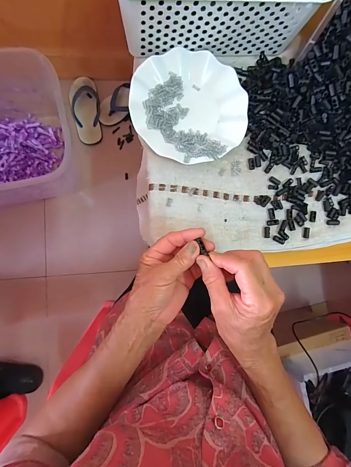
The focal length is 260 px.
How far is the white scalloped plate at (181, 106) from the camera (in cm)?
40.9
